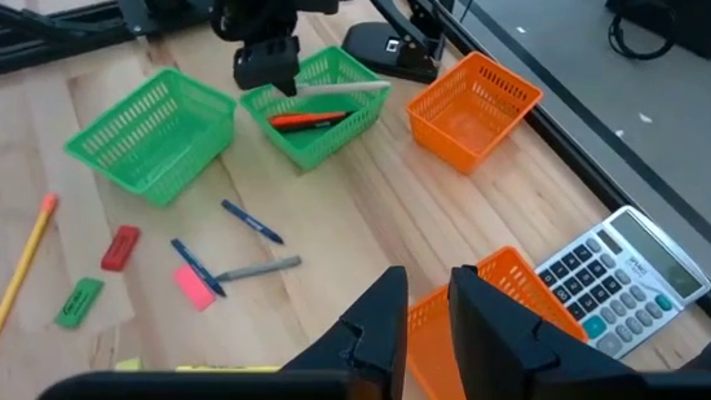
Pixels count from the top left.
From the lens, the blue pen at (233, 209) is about 47.4 cm away.
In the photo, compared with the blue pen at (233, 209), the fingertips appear lower.
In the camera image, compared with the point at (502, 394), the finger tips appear higher.
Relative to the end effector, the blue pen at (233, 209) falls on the left.
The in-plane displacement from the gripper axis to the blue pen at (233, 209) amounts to 19.2 cm to the left and 10.8 cm down.
